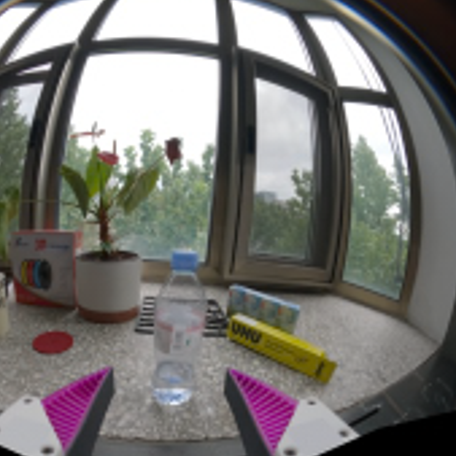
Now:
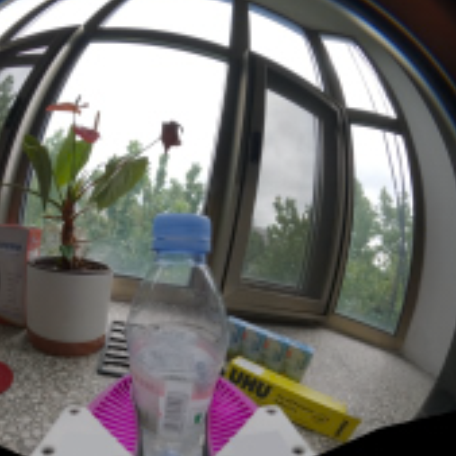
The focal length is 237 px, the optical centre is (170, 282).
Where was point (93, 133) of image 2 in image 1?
[112, 157]
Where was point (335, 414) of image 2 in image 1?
[313, 356]
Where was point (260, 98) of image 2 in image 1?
[250, 93]
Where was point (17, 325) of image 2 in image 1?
[69, 306]
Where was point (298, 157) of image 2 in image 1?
[293, 141]
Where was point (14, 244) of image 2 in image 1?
[62, 245]
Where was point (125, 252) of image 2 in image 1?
[150, 237]
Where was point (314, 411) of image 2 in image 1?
[295, 353]
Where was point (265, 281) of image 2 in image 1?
[273, 255]
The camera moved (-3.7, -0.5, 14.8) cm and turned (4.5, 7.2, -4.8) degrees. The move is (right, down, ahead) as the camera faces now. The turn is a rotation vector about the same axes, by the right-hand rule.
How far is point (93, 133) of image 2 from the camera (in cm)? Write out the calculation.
Same point in image 1: (112, 157)
Lens distortion: too large to triangulate
Depth by eye: about 33.7 cm
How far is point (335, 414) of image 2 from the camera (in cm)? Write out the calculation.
Same point in image 1: (313, 356)
Lens distortion: too large to triangulate
Depth by eye: about 23.6 cm
